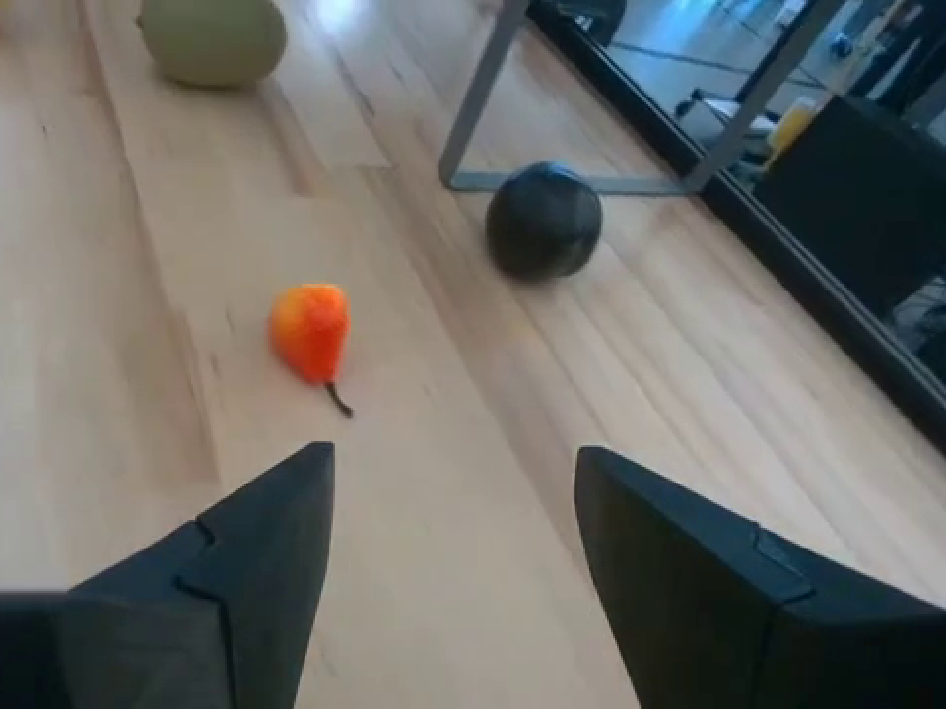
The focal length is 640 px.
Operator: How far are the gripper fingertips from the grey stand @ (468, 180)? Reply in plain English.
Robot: roughly 27.8 cm
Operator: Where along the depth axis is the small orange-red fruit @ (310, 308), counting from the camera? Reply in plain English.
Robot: Approximately 22.5 cm.
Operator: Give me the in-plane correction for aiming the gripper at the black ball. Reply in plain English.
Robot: It needs 5.2 cm right and 1.0 cm up.
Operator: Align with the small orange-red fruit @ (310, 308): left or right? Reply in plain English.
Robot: My answer: left.
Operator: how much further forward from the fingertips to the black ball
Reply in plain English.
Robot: The black ball is 20.6 cm ahead.
